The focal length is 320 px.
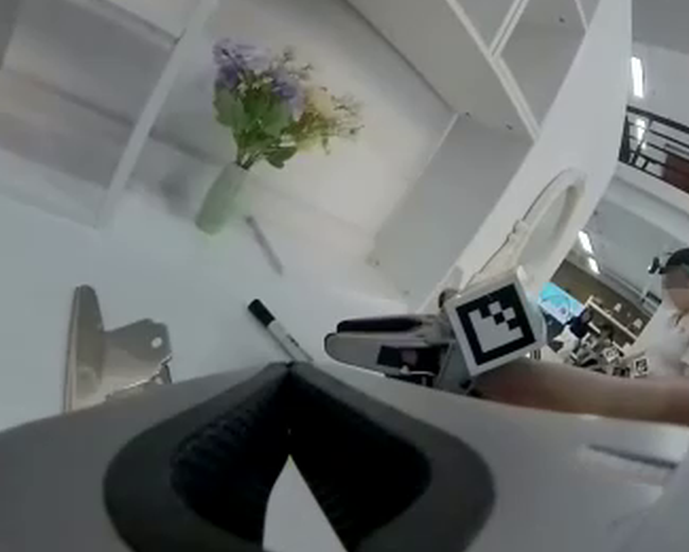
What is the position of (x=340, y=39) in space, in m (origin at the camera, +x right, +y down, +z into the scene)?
(0.007, -0.469, 0.532)

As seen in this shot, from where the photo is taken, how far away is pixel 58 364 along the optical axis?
0.18 m

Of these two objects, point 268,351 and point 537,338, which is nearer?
point 537,338

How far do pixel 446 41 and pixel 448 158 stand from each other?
1.230ft

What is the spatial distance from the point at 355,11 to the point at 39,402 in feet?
2.46

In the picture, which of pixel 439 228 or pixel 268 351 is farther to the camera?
pixel 439 228

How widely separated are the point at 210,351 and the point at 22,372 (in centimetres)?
17.0

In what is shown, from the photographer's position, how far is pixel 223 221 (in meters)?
0.50

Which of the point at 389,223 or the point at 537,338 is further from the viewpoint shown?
the point at 389,223

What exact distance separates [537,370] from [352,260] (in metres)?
0.62

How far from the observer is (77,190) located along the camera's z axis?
12.82 inches

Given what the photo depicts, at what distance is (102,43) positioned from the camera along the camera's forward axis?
1.081 feet

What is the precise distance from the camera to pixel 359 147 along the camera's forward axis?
72.1cm

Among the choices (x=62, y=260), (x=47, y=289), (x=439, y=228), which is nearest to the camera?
(x=47, y=289)

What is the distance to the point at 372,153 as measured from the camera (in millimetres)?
751

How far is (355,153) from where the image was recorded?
725 millimetres

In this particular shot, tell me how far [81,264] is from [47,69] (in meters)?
0.38

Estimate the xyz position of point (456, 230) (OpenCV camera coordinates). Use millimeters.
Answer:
(279, -106, 781)

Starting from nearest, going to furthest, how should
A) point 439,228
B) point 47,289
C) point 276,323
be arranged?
point 47,289, point 276,323, point 439,228

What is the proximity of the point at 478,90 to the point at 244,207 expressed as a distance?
560mm

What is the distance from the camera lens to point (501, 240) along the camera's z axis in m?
1.43

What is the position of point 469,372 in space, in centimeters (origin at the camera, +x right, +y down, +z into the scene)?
(10.2, 8.0, 26.2)

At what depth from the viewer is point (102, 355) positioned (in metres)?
0.19
